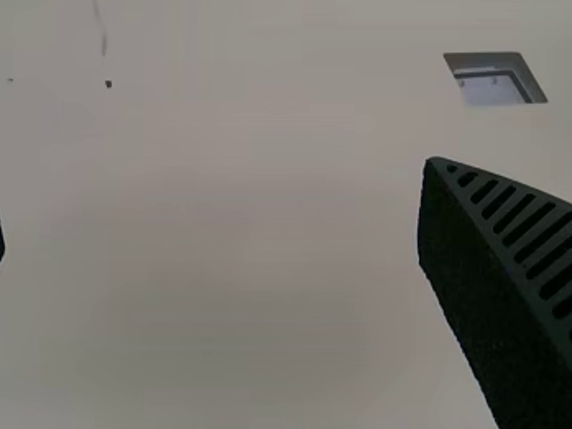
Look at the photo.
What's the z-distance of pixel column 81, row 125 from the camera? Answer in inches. 14.4
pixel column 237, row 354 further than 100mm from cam Yes.
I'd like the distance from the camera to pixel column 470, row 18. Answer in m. 0.484
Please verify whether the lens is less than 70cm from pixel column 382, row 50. Yes.
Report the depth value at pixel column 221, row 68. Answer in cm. 40.9
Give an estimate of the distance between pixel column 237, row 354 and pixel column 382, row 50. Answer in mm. 246
